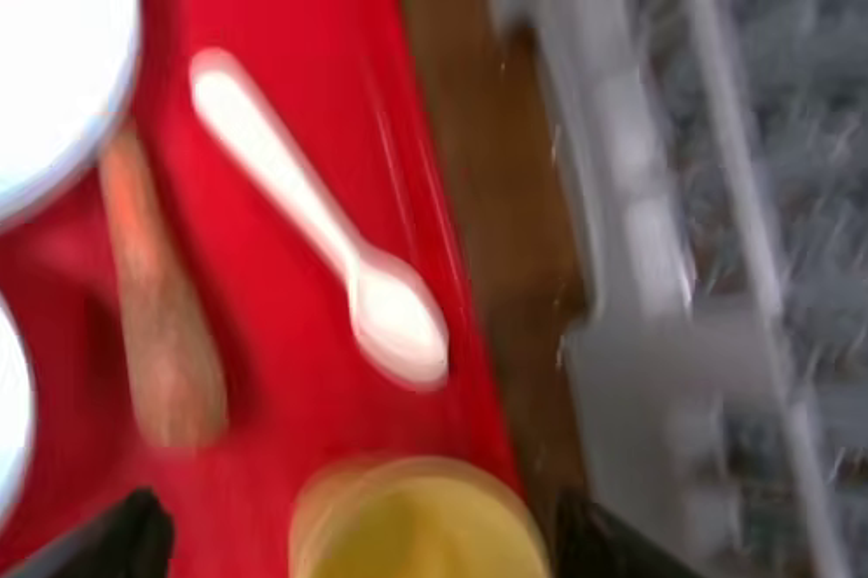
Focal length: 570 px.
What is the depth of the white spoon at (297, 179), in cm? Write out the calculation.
Actual span ≈ 17.6 cm
Opposite edges: (207, 49), (441, 386)
Span in the image = sqrt((441 - 207)^2 + (386 - 49)^2) = 410 px
Distance from the camera = focal length * actual span / span in the image = 570 * 17.6 / 410 = 24.5 cm
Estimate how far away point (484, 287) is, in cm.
26.3
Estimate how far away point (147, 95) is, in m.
0.232
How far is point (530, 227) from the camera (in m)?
0.272
